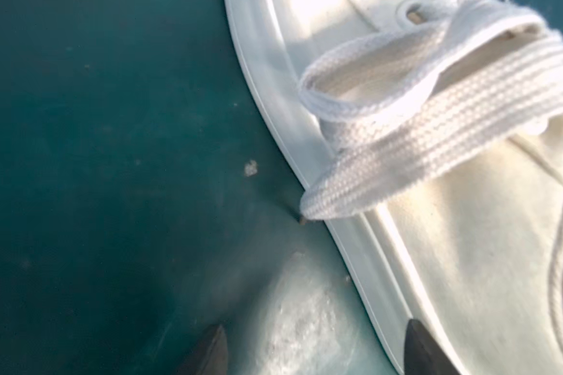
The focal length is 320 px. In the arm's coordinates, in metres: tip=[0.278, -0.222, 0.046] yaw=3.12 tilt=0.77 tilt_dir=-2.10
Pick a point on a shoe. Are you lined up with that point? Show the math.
Shoe: pixel (419, 87)
Where the gripper would land if lowered vertically: (272, 300)
Offset right in the picture ~ 0.011 m
Offset up in the picture ~ 0.059 m
Picture right, in the arm's axes = (cos(yaw), sin(yaw)) = (cos(3.12), sin(3.12)) = (-1.000, 0.022)
Picture up, in the arm's axes = (-sin(yaw), cos(yaw)) = (-0.022, -1.000)
Move = offset right * picture right + offset up * picture up = 0.011 * (-1.000, 0.022) + 0.059 * (-0.022, -1.000) = (-0.012, -0.059) m
New position = tip + move = (0.278, -0.222) + (-0.012, -0.059) = (0.266, -0.281) m
Length of the move = sqrt((-0.012)**2 + (-0.059)**2) = 0.060 m
Lined up (within 0.02 m)? 0.060 >= 0.02, so no
